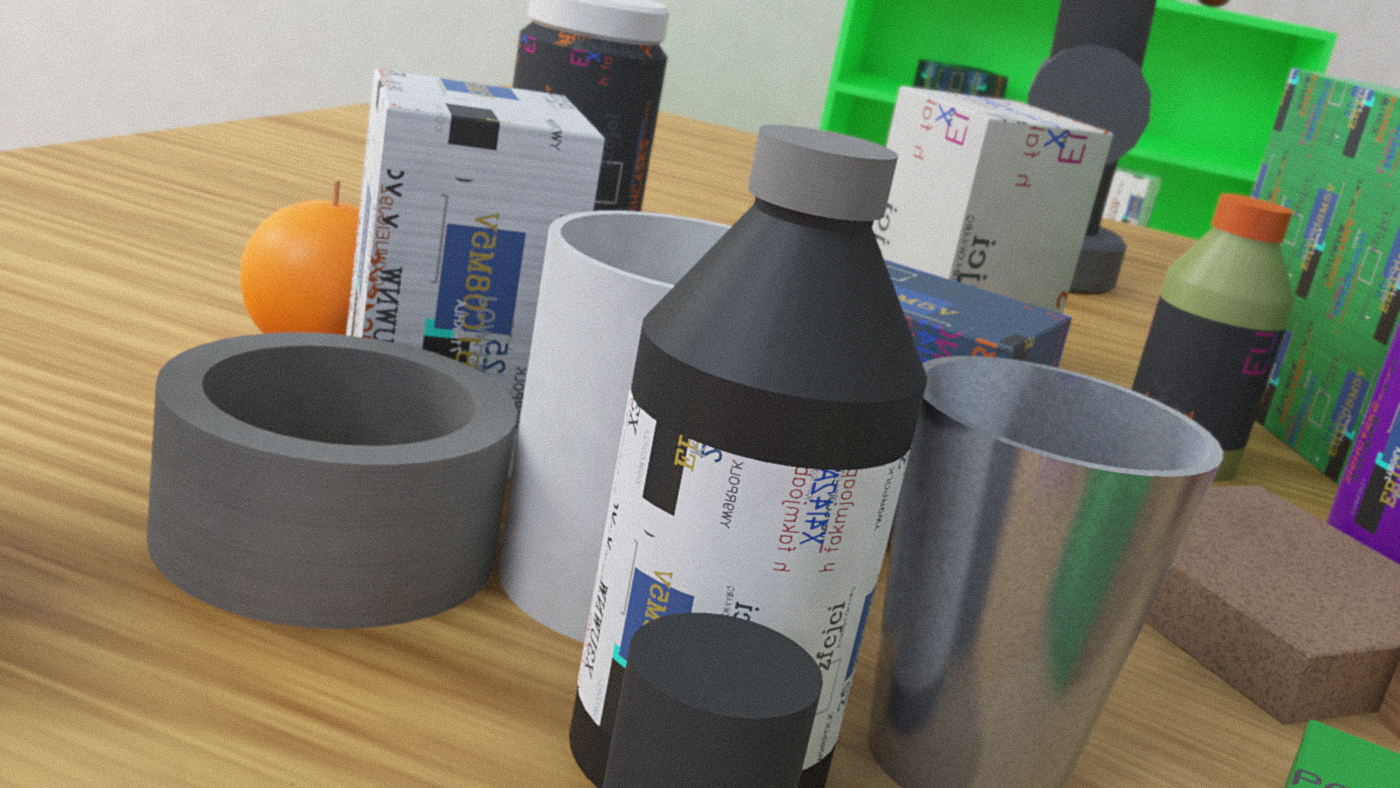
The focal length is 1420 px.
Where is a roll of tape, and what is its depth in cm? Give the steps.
Pixel: (326, 501)
Opposite edges: (151, 470), (504, 491)
Size in pixels = sqrt((504 - 151)^2 + (491 - 470)^2) = 354 px
Physical size: about 9.4 cm
Depth = focal length * physical size / size in pixels = 1420 * 9.4 / 354 = 37.7 cm
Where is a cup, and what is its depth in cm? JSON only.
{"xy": [1023, 567], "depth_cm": 31.4}
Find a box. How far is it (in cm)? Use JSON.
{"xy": [1283, 607], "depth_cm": 43.7}
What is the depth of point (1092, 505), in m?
0.30
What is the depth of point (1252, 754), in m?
0.40
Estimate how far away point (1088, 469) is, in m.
0.30
